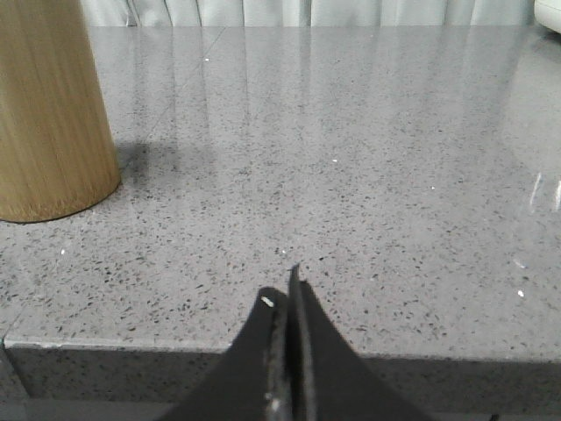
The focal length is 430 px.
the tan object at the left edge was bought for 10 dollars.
Query: What distance is there between point (273, 391) and the bamboo cylinder at (47, 105)? Report lengths in cm. Just the number.
Result: 22.0
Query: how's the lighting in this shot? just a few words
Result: bright with some glare
Query: How far do you reckon point (346, 26) is from point (508, 391)? Report lengths in cm. Just the number.
Result: 64.2
Query: Check the photo: how much farther is the bamboo cylinder at (47, 105) than point (508, 391)? Report lengths in cm. Just the number.
Result: 5.7
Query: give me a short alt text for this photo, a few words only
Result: dark gripper above a speckled gray counter
Query: Work out which of point (273, 391) and point (316, 150) is closer to the camera.
Result: point (273, 391)
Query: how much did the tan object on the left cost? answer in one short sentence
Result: it cost 10 dollars.
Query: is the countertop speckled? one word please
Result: yes
